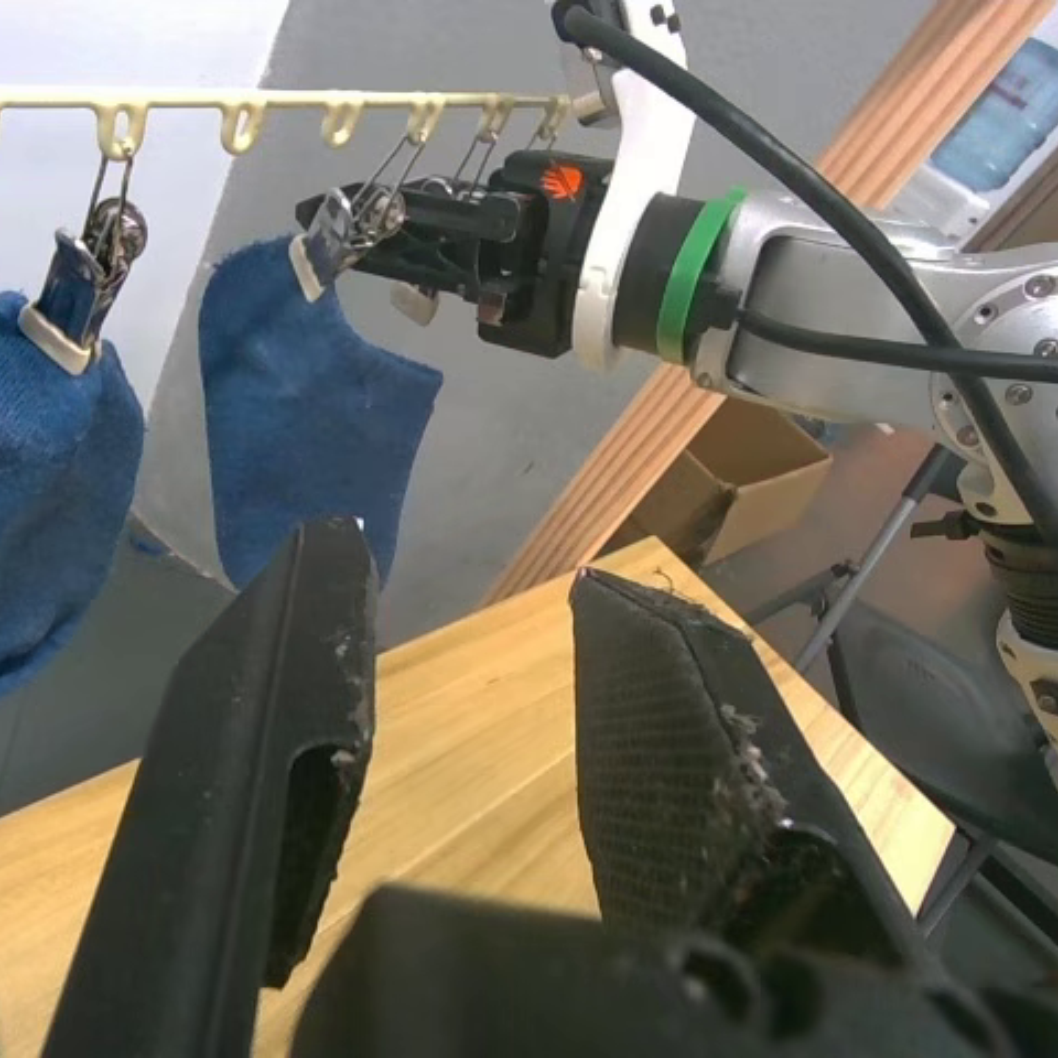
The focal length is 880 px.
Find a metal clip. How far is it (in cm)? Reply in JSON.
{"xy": [91, 265], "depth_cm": 19.3}
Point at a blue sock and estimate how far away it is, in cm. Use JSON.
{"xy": [27, 450], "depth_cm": 22.0}
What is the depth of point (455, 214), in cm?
24.8
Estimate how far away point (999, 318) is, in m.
0.211
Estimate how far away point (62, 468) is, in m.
0.242
